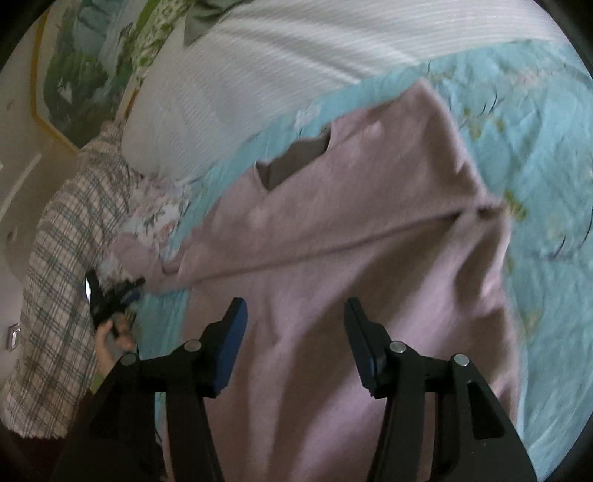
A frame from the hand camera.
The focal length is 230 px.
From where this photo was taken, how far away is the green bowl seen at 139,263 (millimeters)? No green bowl in view, so I can't say.
